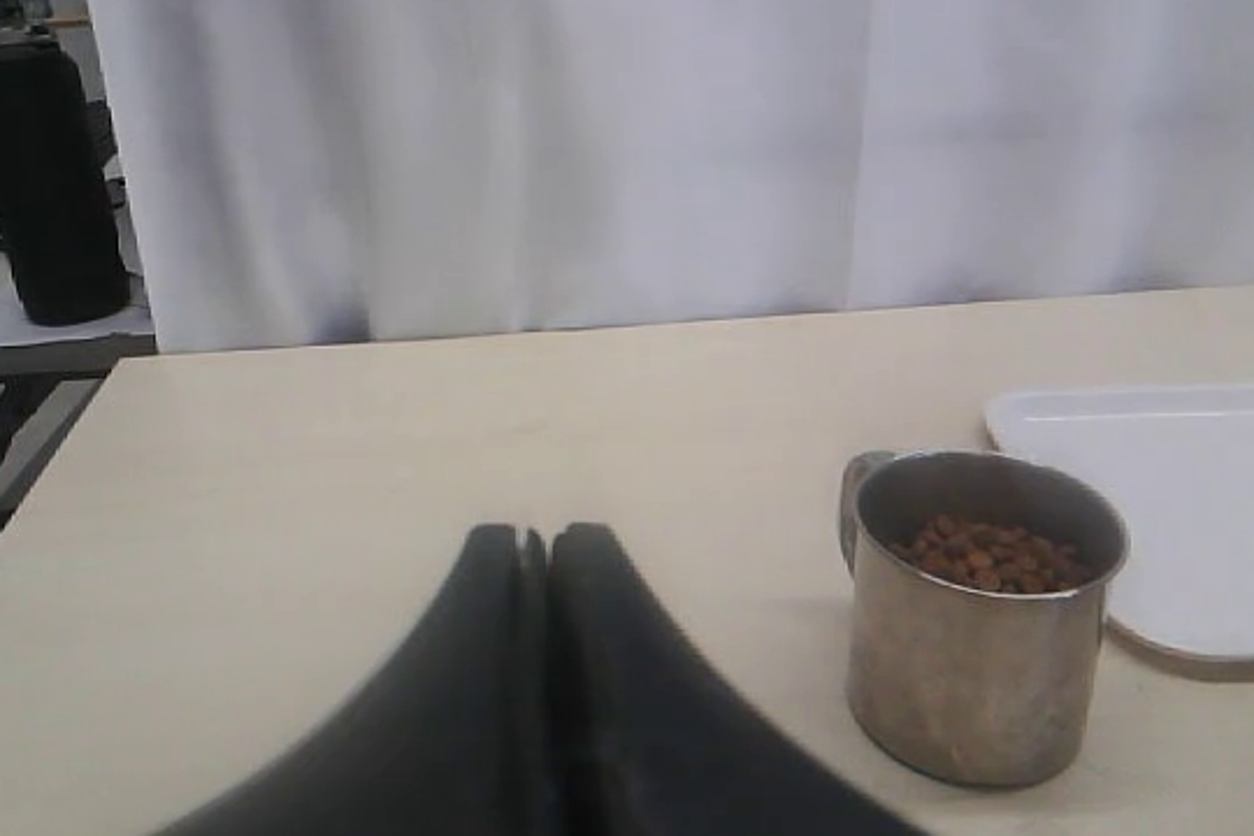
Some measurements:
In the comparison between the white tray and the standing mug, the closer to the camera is the standing mug.
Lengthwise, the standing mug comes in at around 11 centimetres.
